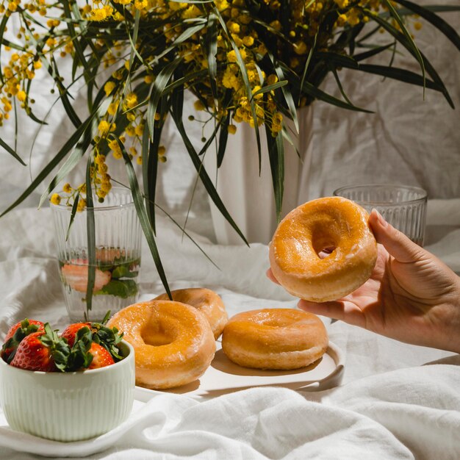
From where the camera stands, is the red strawberry @ (42, 351) or the white ceramic vase @ (257, 187) closer? Answer in a sentence.

Measured from the camera, the closer of the red strawberry @ (42, 351) and the white ceramic vase @ (257, 187) is the red strawberry.

Could you tell me the width of the white ceramic vase @ (257, 187)? Answer in a sentence.

Width-wise, the white ceramic vase @ (257, 187) comes in at 4.5 inches.

What would the white ceramic vase @ (257, 187) measure tip to tip? Answer in a sentence.

In the real world, the longest dimension of the white ceramic vase @ (257, 187) is about 7.1 inches.

Next: overall length of the green leaf @ (198, 162). Answer in a sentence.

At full length, the green leaf @ (198, 162) measures close to 6.2 inches.

Work out how far the glazed donut @ (319, 237) is from the camera's viewpoint. Answer in a sentence.

The camera is separated from the glazed donut @ (319, 237) by 38.1 inches.

I'm trying to figure out if the green leaf @ (198, 162) or the fresh strawberry @ (93, 336) is closer to the camera. Which? Answer in a sentence.

In this photo, of the green leaf @ (198, 162) and the fresh strawberry @ (93, 336), the one closer to the camera is the fresh strawberry.

Tell me the width of the red strawberry @ (42, 351) in the real world. Answer in a sentence.

Width-wise, the red strawberry @ (42, 351) comes in at 1.2 inches.

How wide is the glazed donut @ (319, 237), so I know how far to open the claw? Answer in a sentence.

Edge to edge, the glazed donut @ (319, 237) spans 3.7 inches.

